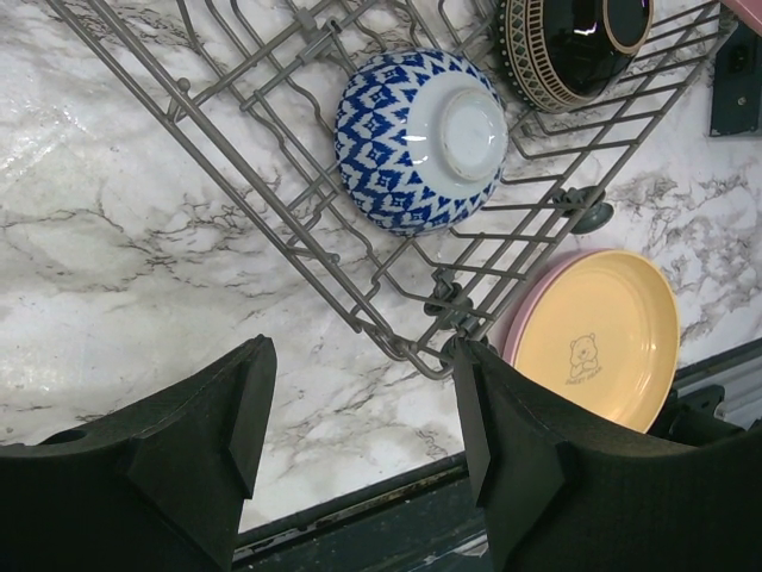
From the lens, the blue-white bowl seen at [422, 131] is about 9.7in away.
The physical width of the blue-white bowl seen at [422, 131] comes out to 3.8in.
The distance from the camera to the dark brown bowl seen at [564, 48] comes out to 11.6in.
